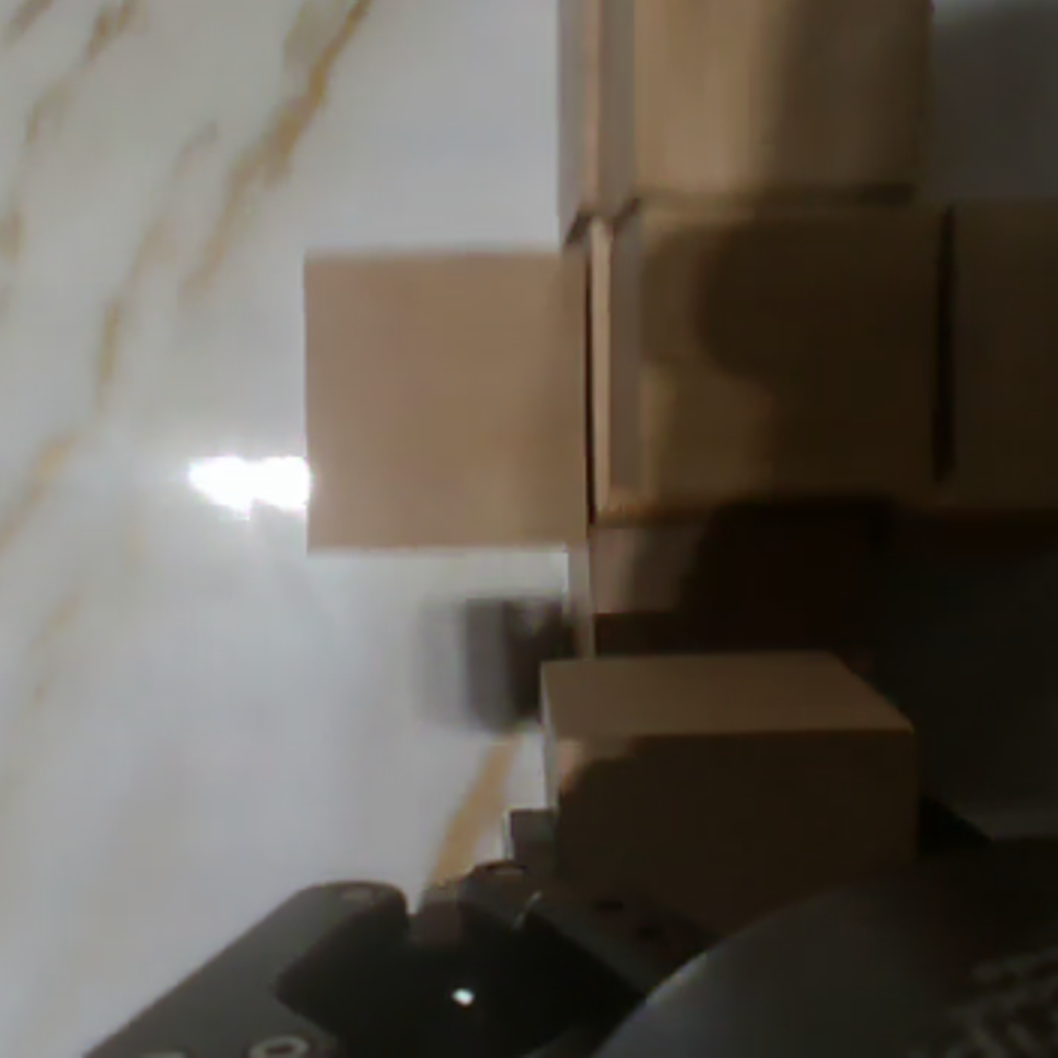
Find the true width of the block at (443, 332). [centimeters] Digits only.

5.6

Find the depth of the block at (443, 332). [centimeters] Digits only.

27.2

